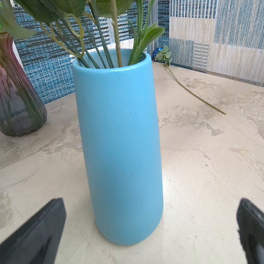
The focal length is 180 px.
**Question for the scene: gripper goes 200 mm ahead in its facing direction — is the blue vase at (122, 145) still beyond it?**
no

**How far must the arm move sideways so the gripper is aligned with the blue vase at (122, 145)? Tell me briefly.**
23 mm left.

